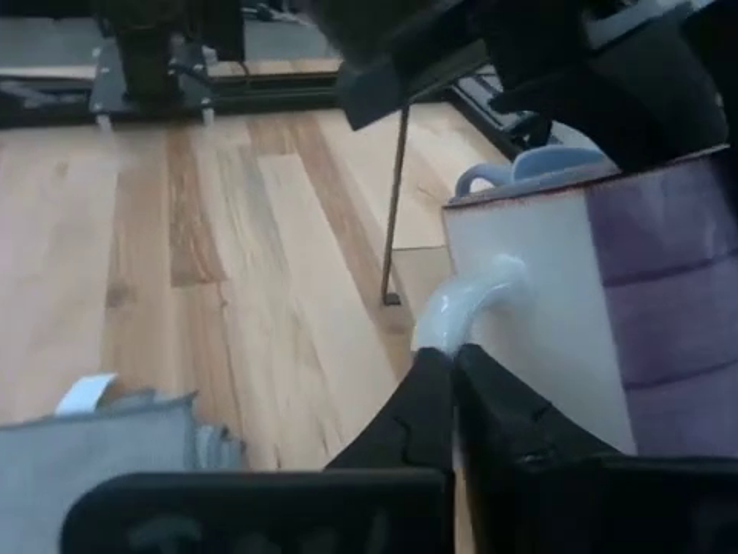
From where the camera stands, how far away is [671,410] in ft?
0.39

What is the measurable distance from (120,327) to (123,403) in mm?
73

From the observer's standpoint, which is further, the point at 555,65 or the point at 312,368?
the point at 312,368

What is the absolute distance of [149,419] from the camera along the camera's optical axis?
0.27m

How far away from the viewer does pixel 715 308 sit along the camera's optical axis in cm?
11.4

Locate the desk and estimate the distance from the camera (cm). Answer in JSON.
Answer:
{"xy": [132, 262], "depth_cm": 38.8}

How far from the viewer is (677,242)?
4.35 inches

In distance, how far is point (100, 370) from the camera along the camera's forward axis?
1.027ft

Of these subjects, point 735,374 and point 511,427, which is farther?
point 735,374

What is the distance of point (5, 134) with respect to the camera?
0.52m

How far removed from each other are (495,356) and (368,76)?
8.9 cm

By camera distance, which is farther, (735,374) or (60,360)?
(60,360)

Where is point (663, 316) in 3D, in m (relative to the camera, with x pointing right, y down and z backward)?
(0.070, 0.009, -0.114)

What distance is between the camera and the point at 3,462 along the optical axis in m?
0.26

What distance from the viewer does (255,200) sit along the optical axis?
1.511ft

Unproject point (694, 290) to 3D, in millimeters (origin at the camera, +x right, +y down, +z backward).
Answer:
(76, 3, -112)

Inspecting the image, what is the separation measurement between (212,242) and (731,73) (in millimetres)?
375

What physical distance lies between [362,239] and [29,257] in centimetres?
25.3
